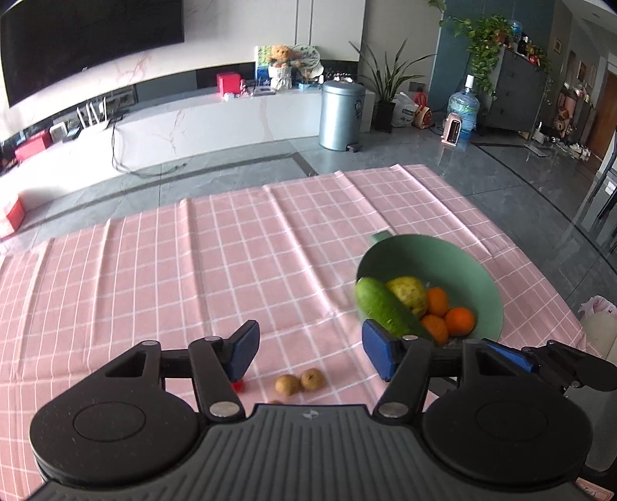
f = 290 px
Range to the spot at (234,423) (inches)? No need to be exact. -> Somewhere near 2 in.
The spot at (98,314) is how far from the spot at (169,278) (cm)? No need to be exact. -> Best guess: 13 cm.
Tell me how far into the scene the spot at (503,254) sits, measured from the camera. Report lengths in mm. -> Depth: 473 mm.
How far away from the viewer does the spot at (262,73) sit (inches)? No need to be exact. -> Maybe 59 in.
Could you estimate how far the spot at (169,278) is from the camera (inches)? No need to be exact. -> Around 16 in.
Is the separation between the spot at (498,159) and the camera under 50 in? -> No.
